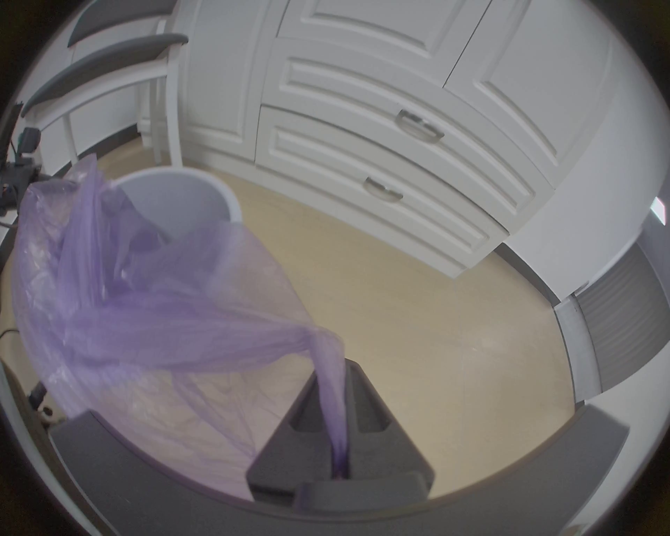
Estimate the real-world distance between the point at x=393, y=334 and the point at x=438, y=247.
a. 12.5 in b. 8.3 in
a. 12.5 in

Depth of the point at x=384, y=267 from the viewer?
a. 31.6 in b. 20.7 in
b. 20.7 in

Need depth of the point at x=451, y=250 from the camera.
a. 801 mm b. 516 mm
b. 516 mm

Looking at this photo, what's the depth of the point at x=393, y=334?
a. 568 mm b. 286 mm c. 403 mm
c. 403 mm

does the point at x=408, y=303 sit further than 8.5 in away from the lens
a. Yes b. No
a. Yes

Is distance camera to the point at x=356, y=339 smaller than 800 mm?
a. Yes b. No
a. Yes

